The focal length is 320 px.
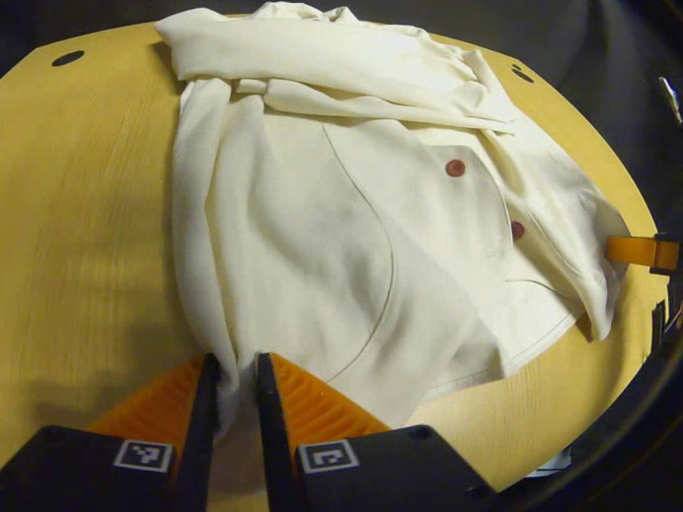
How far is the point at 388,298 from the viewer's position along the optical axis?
0.535 ft

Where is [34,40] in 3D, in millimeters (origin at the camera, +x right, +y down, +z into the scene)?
(-519, -456, 226)

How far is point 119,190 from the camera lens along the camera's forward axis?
169mm

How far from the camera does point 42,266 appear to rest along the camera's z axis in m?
0.130

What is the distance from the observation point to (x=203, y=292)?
13.9 centimetres

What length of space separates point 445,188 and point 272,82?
0.156 meters

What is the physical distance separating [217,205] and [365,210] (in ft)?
0.284

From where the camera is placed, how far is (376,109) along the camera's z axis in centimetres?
22.8

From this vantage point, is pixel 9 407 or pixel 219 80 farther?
pixel 219 80

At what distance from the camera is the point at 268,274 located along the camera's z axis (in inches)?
6.30

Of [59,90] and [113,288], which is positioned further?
[59,90]

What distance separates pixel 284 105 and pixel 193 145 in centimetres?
8.3

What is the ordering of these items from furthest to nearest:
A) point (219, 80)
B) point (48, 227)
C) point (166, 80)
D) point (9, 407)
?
point (166, 80)
point (219, 80)
point (48, 227)
point (9, 407)

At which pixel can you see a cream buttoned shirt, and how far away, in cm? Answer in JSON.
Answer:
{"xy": [340, 219], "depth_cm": 18.0}

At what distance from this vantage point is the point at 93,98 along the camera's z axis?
20.9 centimetres

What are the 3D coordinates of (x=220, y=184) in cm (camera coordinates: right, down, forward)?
(-6.9, -4.7, 16.9)

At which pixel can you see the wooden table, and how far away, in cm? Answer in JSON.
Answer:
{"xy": [24, 239], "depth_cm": 13.2}

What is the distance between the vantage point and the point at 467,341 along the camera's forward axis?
0.530 feet

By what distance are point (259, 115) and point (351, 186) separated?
92 millimetres
